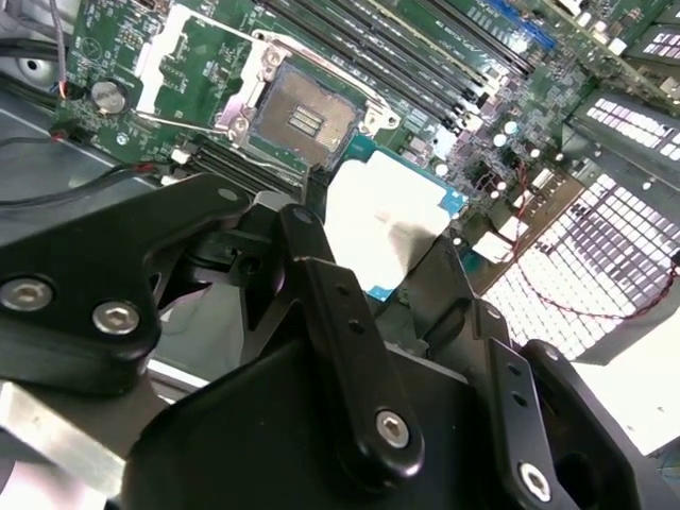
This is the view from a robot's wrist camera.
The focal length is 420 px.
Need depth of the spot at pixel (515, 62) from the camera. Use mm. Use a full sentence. In camera coordinates, the spot at pixel (515, 62) has a depth of 248 millimeters.
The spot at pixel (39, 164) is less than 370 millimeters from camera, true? yes
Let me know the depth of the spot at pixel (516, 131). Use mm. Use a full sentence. The spot at pixel (516, 131) lies at roughly 270 millimeters from the camera.
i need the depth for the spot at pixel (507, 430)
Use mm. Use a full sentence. From the look of it, the spot at pixel (507, 430) is 75 millimeters from the camera.
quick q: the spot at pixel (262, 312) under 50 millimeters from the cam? no
